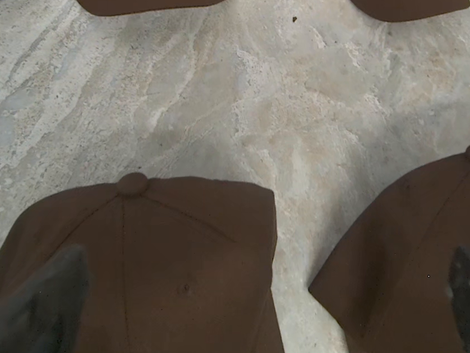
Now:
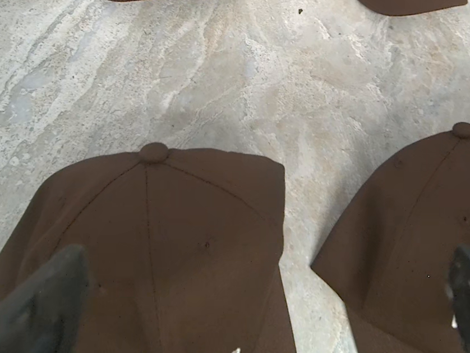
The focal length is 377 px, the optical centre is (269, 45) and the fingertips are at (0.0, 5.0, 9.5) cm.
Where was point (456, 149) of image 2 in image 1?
out of view
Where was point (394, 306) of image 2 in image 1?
[395, 338]
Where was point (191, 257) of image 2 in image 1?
[168, 299]
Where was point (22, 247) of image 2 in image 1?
out of view
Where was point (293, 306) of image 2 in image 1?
[286, 332]
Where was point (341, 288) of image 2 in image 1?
[339, 314]
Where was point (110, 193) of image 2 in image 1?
[85, 229]
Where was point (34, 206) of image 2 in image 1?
[13, 238]
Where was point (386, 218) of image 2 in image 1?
[390, 245]
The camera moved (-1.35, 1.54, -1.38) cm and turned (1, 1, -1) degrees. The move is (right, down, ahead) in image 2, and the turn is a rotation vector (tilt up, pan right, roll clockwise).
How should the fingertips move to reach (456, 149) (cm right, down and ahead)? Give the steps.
Same point in image 1: out of view, so can't triangulate
Depth ≈ 27.3 cm
Right of the camera ≈ 13.6 cm
Down from the camera ≈ 7.0 cm
From the fingertips = (right, down, depth) − fingertips = (13.6, 7.0, 27.3) − (0.0, 5.0, 9.5) = (13.6, 2.0, 17.8) cm
Would closing now pinch that exact spot? no
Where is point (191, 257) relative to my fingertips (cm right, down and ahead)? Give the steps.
Same point in image 1: (168, 299)
Lens distortion: small
With the camera's turn undone = (168, 299) rotated by (-1, -1, 1) degrees = (155, 308)
Parallax in y = 308 − 257 = 51 px
Pixels from centre = 308 − 45 = 263 px
Depth = (focal length × move down − pixels from centre × move ahead) / parallax = (377 × 1.54 − 263 × (-1.38)) / 51 = (580.58 − (-362.94)) / 51 = 943.52 / 51 = 18.5 cm
Right of the camera ≈ -3.8 cm
Down from the camera ≈ 9.7 cm
From the fingertips = (right, down, depth) − fingertips = (-3.8, 9.7, 18.5) − (0.0, 5.0, 9.5) = (-3.8, 4.7, 9.0) cm
Would closing now pinch that exact spot? no
